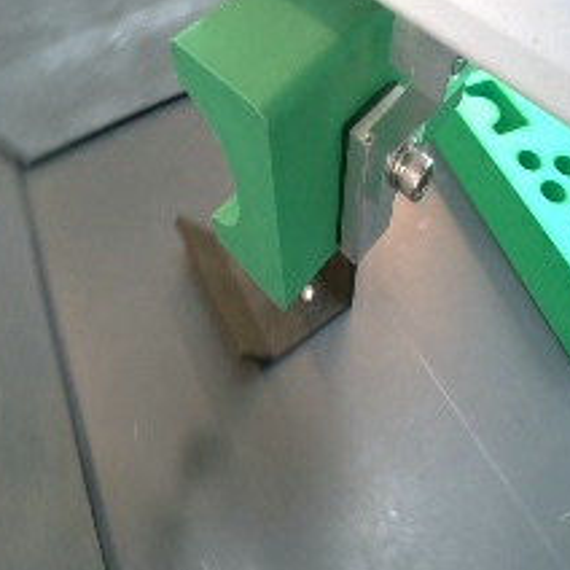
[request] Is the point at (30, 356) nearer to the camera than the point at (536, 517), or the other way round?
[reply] The point at (536, 517).
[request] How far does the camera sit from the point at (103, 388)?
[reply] 33.5 centimeters.
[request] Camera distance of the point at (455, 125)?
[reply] 40.7 centimeters.
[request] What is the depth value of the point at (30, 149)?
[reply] 44.9 centimeters.
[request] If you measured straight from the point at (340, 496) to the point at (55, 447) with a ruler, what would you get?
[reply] 19.8 centimeters.
